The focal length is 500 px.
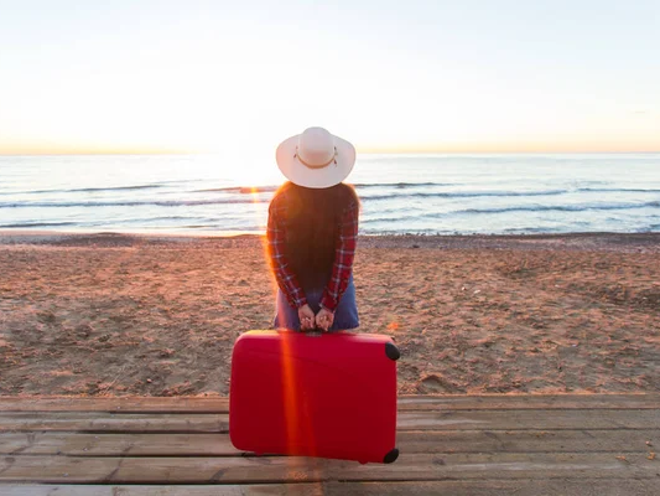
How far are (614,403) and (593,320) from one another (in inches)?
125

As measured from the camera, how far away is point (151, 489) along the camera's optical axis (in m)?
2.35

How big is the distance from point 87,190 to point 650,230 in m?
35.1

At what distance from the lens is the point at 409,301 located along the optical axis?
23.8 feet

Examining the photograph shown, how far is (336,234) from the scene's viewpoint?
2534 millimetres

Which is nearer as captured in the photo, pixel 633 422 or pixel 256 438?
pixel 256 438

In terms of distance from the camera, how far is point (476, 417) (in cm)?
309

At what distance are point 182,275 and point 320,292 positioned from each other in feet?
22.9

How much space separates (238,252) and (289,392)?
1031cm

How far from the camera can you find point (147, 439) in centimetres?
277

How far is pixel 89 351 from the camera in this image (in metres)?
5.00

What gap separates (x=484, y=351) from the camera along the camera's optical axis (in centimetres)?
520

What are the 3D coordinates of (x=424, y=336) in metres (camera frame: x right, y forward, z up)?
(1.07, 5.69, -1.01)

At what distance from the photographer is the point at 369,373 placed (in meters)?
2.34

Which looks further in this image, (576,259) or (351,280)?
(576,259)

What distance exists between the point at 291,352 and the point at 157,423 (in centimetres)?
118

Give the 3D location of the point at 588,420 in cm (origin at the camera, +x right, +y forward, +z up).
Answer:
(157, 308, -105)

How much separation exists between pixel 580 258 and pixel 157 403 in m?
10.1

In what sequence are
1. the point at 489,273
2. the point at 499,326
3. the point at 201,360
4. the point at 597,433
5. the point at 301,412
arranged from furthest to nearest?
the point at 489,273 → the point at 499,326 → the point at 201,360 → the point at 597,433 → the point at 301,412

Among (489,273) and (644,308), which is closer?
(644,308)

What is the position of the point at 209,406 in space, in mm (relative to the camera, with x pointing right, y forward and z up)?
(-779, 3198, -1023)

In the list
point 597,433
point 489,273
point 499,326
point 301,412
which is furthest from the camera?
point 489,273

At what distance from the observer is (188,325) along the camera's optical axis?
597 cm
